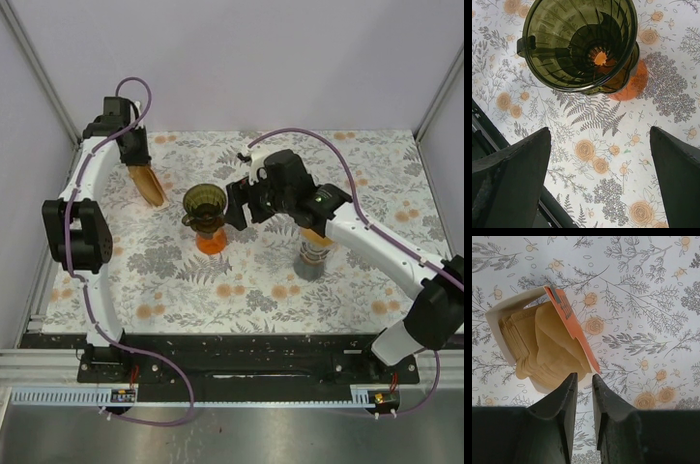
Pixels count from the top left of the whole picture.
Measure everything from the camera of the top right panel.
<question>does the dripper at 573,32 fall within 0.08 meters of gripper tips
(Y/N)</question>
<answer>N</answer>
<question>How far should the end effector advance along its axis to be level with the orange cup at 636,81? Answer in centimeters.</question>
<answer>Roughly 18.6 centimeters.</answer>
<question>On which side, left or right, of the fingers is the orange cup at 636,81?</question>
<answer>Looks like right.</answer>
